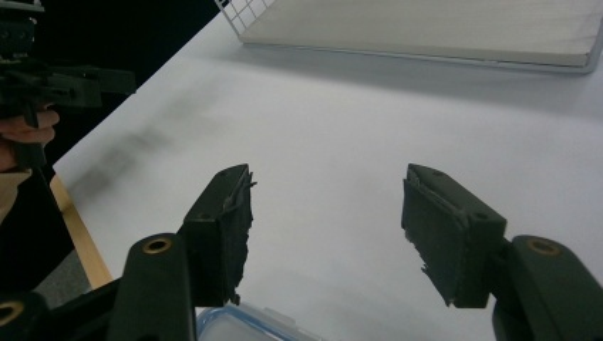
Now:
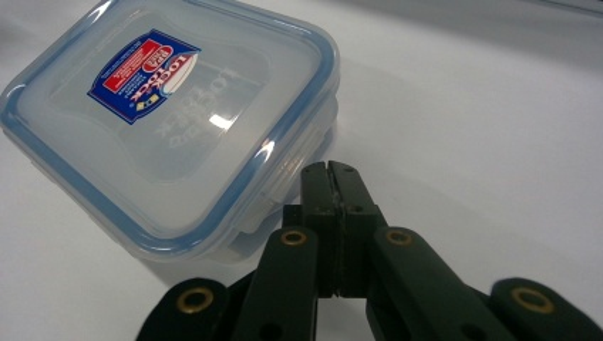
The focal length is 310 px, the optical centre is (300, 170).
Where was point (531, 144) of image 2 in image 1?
[489, 158]
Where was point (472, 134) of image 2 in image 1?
[451, 156]
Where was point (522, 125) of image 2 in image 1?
[484, 147]
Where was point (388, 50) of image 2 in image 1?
[398, 111]
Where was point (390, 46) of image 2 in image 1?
[399, 108]
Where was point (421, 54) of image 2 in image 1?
[419, 111]
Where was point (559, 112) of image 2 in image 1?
[508, 136]
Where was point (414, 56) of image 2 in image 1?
[415, 112]
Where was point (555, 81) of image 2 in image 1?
[506, 117]
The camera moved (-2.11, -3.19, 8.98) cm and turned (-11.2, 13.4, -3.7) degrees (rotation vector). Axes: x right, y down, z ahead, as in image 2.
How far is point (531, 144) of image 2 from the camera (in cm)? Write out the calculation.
Match in image 1: (489, 158)
Lens distortion: small
Corrected for the turn = (489, 158) rotated by (11.2, -13.4, 3.7) degrees = (406, 110)
Disparity in x = 406 - 531 = -125 px
Pixels from centre = 406 - 300 = 106 px
Depth = (focal length * move right - pixels from centre * move ahead) / disparity = (310 * (-2.11) - 106 * 8.98) / (-125) = (-654.1 - 951.88) / (-125) = -1605.98 / (-125) = 12.8 cm
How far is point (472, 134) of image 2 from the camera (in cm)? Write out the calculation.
Match in image 1: (451, 156)
Lens distortion: small
Corrected for the turn = (451, 156) rotated by (11.2, -13.4, 3.7) degrees = (374, 104)
Disparity in x = 374 - 472 = -98 px
Pixels from centre = 374 - 300 = 74 px
Depth = (focal length * move right - pixels from centre * move ahead) / disparity = (310 * (-2.11) - 74 * 8.98) / (-98) = (-654.1 - 664.52) / (-98) = -1318.62 / (-98) = 13.5 cm
